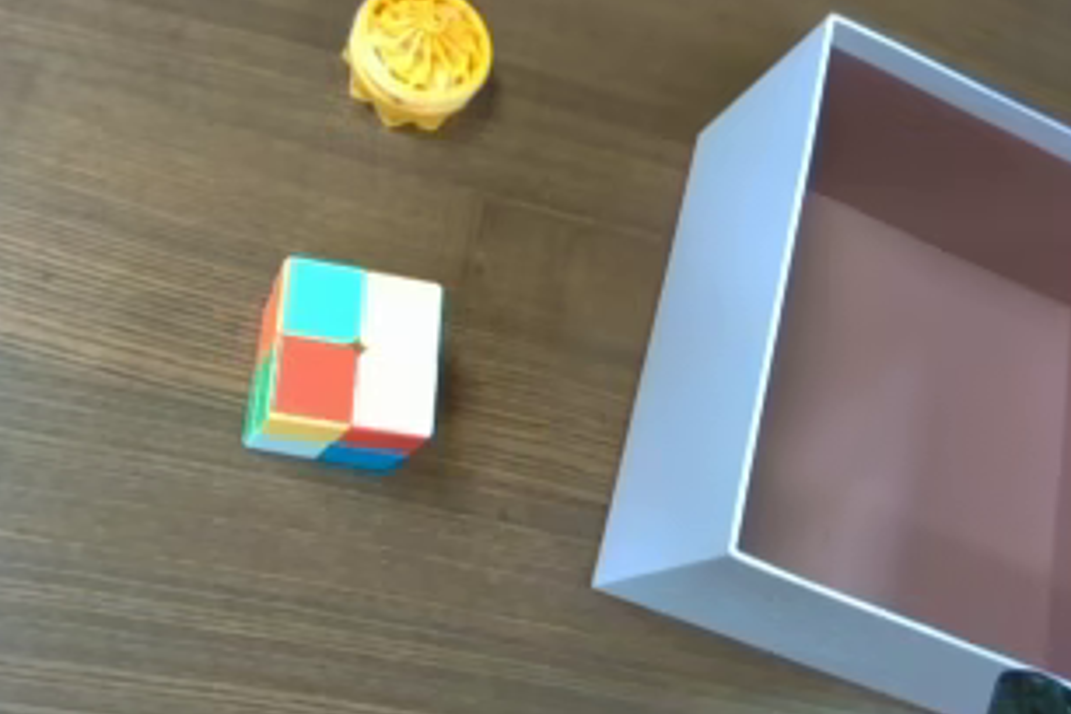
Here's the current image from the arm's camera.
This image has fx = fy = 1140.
The multicoloured puzzle cube width? No need to be exact. Spell it out.
Answer: Fifty-three millimetres.
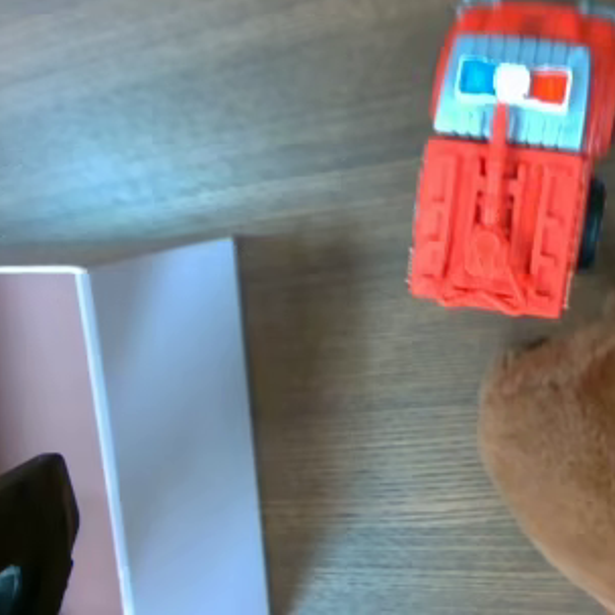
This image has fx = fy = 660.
The red toy width? No need to be exact. Spell it out.
Answer: Forty-five millimetres.
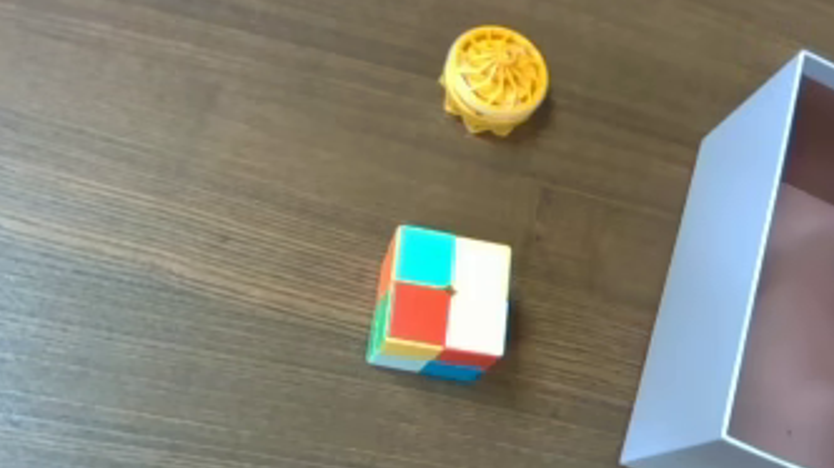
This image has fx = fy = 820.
The round yellow spoked toy width? No need to be exact. Spell it out.
Answer: Fifty-three millimetres.
